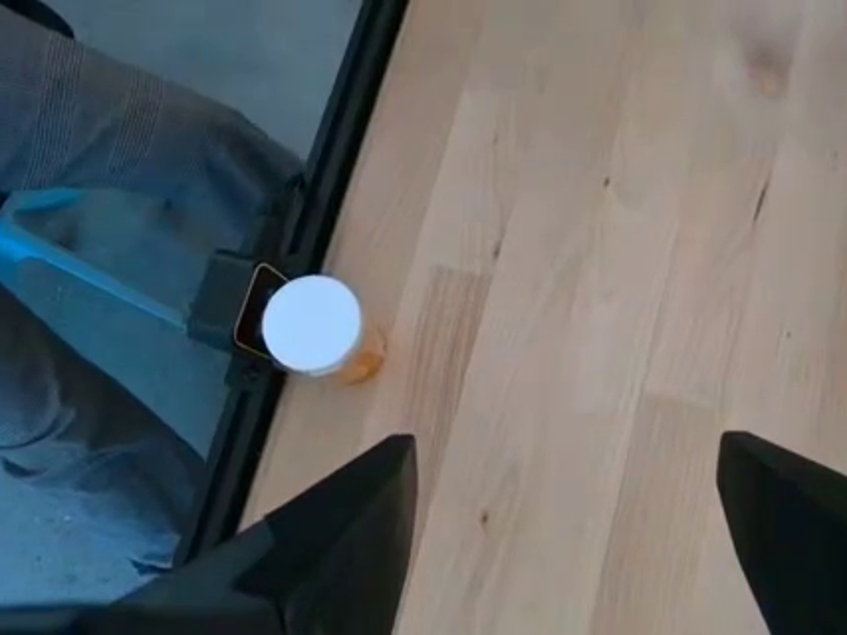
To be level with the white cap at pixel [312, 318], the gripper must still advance 0.18 m.
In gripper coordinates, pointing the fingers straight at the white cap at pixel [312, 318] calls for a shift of 0.11 m left and 0.03 m down.
